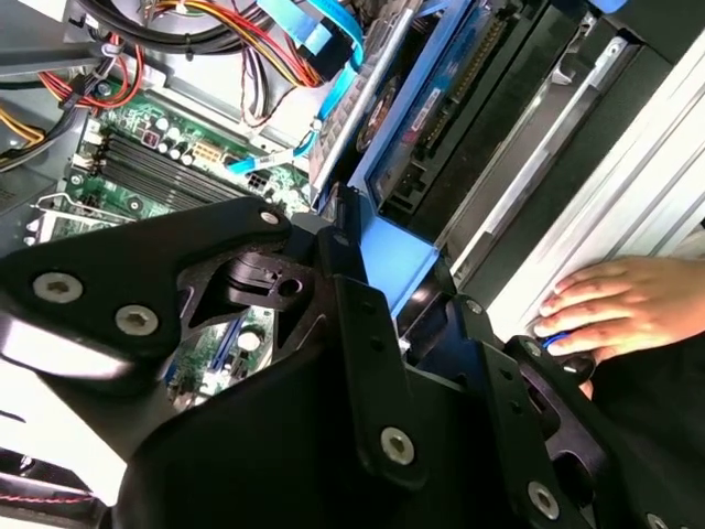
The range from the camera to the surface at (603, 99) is 18.3 cm.
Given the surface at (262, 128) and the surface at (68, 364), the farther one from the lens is the surface at (262, 128).
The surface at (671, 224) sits 42.0 cm from the camera.
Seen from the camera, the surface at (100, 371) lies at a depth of 6.2 cm.
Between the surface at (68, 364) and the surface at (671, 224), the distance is 50.5 cm.
